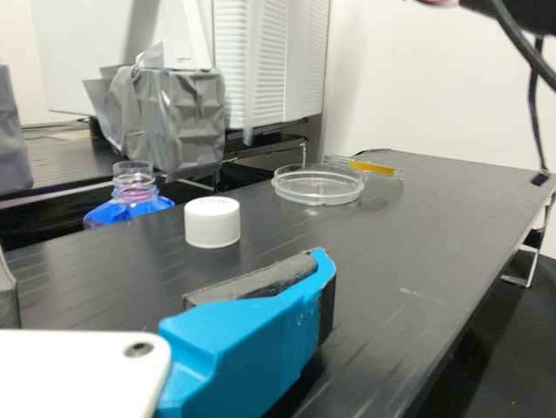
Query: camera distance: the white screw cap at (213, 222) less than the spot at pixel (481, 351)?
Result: yep
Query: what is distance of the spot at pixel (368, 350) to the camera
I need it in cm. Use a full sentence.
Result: Measured from the camera, the spot at pixel (368, 350) is 16.6 cm away.
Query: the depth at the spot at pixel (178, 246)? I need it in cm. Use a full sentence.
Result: The estimated depth of the spot at pixel (178, 246) from the camera is 26.8 cm.
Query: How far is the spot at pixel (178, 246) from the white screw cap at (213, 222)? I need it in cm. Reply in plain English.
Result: Straight-line distance, the spot at pixel (178, 246) to the white screw cap at (213, 222): 3.2 cm.
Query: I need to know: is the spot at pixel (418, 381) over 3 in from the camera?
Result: yep
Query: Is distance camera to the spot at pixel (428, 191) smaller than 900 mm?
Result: yep
